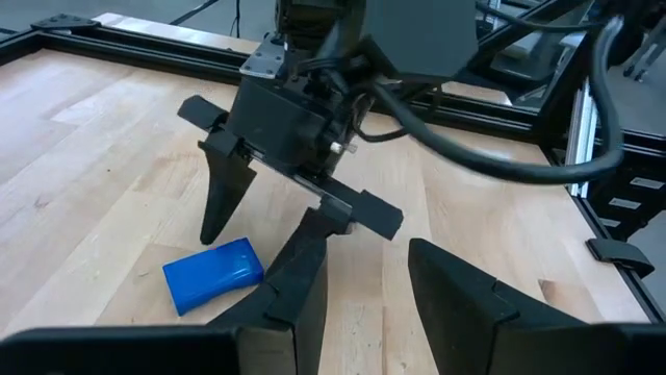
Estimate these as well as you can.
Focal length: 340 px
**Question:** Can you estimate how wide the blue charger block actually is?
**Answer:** The span of the blue charger block from edge to edge is 3.4 cm.

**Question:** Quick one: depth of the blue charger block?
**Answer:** The blue charger block appears at a camera distance of 24.0 cm.

